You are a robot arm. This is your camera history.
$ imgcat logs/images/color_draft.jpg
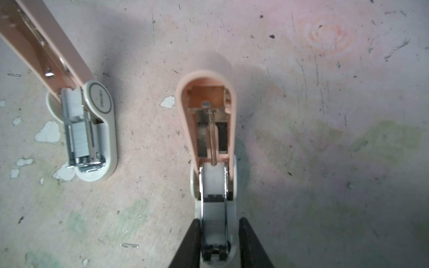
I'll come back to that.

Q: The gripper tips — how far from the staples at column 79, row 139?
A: 107 millimetres
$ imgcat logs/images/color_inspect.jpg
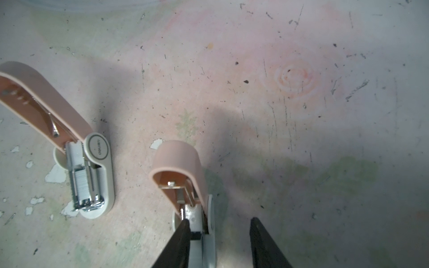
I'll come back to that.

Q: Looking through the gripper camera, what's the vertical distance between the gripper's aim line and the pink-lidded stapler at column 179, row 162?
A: 48 millimetres up
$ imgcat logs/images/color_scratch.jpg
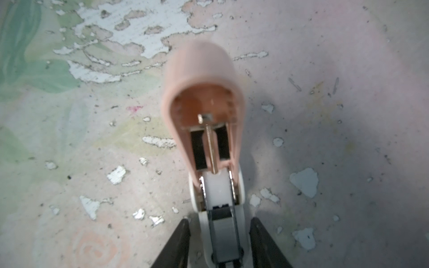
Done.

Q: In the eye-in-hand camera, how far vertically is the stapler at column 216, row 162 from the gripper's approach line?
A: 43 millimetres up
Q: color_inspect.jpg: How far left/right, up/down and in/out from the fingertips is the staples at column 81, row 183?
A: 110 millimetres left, then 3 millimetres up, then 35 millimetres forward
